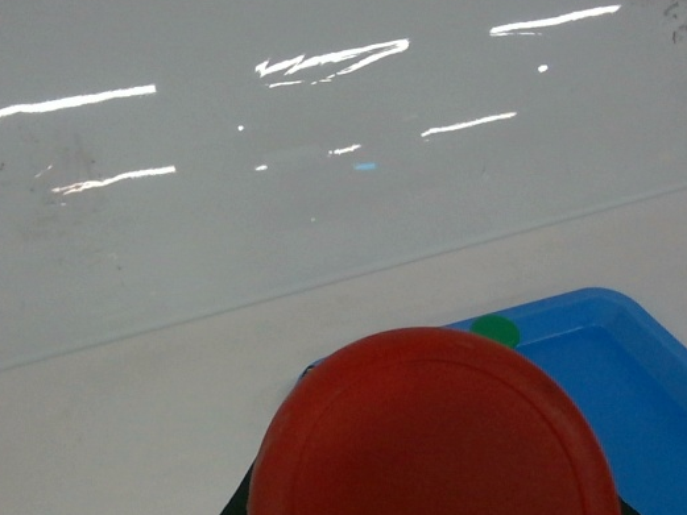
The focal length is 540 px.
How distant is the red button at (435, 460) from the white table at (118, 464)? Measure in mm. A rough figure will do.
447mm

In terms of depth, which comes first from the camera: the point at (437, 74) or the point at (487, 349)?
the point at (487, 349)

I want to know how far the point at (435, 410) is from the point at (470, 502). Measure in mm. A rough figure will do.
11mm

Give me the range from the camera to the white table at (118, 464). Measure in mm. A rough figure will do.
437mm

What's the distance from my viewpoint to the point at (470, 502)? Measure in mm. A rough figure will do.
62mm

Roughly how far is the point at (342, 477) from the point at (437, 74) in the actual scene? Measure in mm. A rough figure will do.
581mm

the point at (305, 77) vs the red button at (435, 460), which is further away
the point at (305, 77)

